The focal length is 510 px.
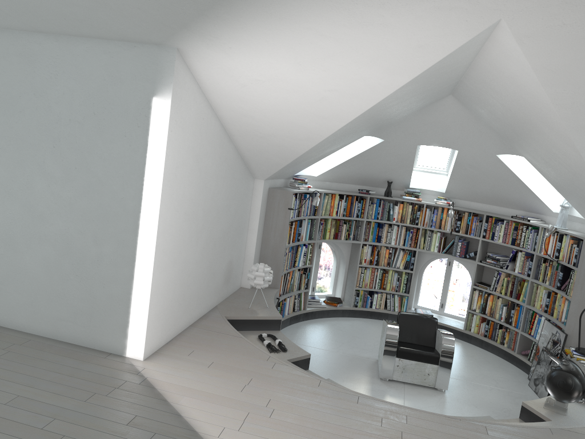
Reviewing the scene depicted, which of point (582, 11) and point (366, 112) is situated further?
point (366, 112)

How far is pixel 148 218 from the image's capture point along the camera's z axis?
4181 mm

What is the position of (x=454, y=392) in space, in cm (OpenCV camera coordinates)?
(196, 227, 612)

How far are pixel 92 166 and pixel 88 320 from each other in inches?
52.6

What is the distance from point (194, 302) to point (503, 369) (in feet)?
14.9

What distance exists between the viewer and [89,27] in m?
4.00

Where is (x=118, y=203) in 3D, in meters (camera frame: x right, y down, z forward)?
(-1.45, -0.01, 4.23)

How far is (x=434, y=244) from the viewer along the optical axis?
27.1 feet

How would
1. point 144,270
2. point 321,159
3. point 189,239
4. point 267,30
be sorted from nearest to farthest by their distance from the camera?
point 267,30 → point 144,270 → point 189,239 → point 321,159

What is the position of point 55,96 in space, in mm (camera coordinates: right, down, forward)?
(-2005, -912, 4278)

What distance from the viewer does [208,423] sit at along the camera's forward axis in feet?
11.5

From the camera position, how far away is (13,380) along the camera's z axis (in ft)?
12.2

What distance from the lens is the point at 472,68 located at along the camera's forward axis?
4.43m

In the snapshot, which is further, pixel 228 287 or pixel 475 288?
pixel 475 288

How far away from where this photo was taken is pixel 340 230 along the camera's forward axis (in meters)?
8.12

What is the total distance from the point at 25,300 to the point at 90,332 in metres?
0.68

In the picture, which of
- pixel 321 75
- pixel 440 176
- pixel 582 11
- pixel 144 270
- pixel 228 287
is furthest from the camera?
pixel 440 176

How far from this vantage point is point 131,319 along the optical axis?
4293mm

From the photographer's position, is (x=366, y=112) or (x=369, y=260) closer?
(x=366, y=112)

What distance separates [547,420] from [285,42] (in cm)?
410

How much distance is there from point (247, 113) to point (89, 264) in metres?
1.98

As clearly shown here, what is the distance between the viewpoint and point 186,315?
510 centimetres

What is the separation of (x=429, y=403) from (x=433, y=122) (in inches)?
139
